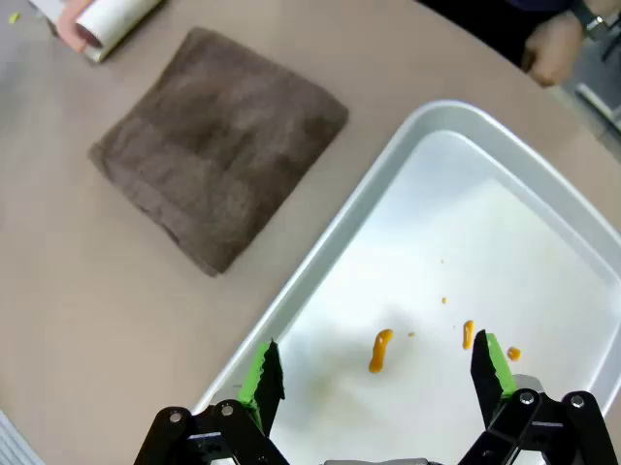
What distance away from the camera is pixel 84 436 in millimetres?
228

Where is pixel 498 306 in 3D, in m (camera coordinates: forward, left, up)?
(0.238, -0.146, -0.048)

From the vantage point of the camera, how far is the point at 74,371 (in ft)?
0.78

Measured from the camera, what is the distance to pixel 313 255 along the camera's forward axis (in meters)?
0.22

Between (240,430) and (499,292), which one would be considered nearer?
(240,430)

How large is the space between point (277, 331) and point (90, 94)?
0.28 meters

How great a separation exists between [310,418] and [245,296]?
3.87 inches

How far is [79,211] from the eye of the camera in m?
0.26

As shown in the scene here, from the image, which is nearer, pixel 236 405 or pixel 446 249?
pixel 236 405

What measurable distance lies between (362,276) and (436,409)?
114mm

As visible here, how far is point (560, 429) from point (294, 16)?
34.6 cm

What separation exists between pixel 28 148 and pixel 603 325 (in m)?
0.57

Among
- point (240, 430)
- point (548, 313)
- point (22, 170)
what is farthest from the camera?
point (22, 170)

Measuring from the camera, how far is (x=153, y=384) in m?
0.23

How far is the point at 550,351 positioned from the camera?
0.23 meters

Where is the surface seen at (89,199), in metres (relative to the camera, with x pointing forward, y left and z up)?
(0.259, 0.181, 0.037)

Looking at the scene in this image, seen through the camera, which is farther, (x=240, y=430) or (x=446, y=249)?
(x=446, y=249)

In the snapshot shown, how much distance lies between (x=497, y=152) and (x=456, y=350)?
158 millimetres

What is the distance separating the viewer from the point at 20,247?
254 mm

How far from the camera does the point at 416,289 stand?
24.2 centimetres

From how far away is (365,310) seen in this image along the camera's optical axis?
24.1 centimetres

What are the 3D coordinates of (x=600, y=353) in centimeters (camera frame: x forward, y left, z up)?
(22.8, -26.6, -9.9)

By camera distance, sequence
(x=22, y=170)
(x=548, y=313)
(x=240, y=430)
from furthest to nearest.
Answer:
(x=22, y=170)
(x=548, y=313)
(x=240, y=430)
